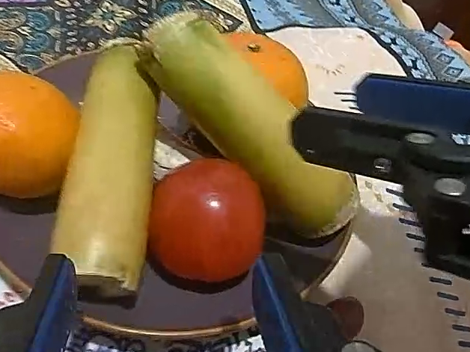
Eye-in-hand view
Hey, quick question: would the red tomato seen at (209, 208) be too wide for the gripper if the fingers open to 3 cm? Yes.
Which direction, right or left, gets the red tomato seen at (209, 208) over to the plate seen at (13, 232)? left
